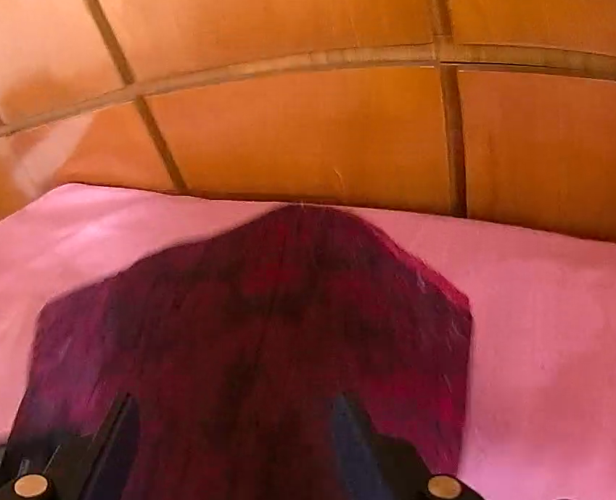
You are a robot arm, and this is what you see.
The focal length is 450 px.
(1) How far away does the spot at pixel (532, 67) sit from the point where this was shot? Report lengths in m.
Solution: Approximately 0.285 m
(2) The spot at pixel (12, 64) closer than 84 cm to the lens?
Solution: Yes
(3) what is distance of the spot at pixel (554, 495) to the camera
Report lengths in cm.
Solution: Approximately 17.2 cm
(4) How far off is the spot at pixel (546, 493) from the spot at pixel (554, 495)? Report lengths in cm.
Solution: Approximately 0.5 cm
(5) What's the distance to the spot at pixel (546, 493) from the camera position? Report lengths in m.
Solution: Approximately 0.175 m
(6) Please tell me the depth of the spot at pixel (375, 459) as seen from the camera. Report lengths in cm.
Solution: Approximately 8.8 cm
